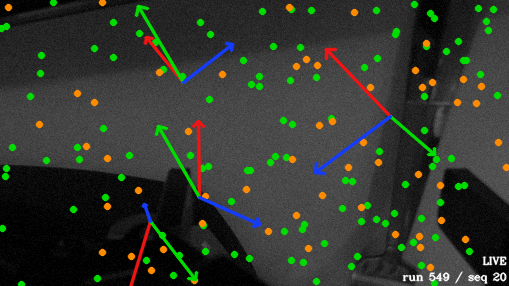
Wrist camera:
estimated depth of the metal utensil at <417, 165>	172 mm.
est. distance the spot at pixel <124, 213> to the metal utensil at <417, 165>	116 mm.
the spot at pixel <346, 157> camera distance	187 mm.
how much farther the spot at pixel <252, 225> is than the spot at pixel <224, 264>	123 mm.
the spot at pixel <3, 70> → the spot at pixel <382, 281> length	185 mm.
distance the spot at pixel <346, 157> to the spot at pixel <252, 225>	58 mm.
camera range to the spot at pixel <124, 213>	200 mm.
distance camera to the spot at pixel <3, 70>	202 mm.
